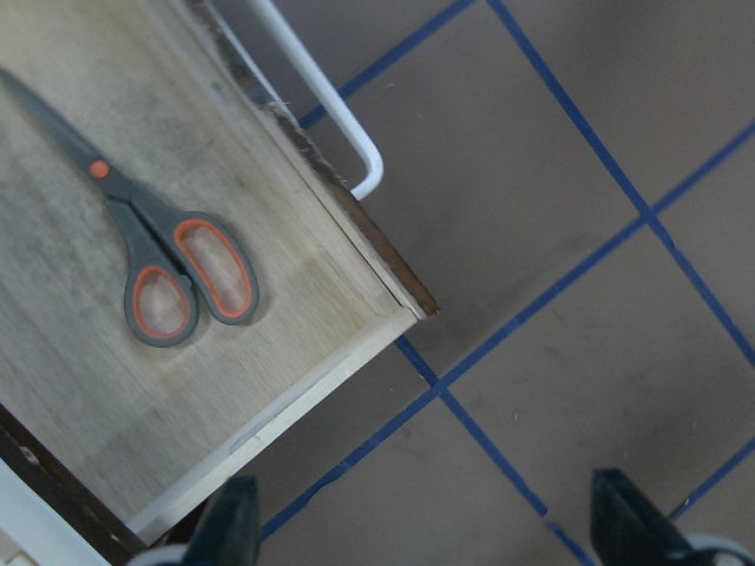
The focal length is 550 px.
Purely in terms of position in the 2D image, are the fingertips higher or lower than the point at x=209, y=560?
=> In the 2D image, the fingertips appear higher than the point at x=209, y=560.
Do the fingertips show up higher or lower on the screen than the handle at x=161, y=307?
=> In the shot, the fingertips appear lower than the handle at x=161, y=307.
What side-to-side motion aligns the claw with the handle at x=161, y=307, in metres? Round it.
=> Roughly 0.14m to the left.
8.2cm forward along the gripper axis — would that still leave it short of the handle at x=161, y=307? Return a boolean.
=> true
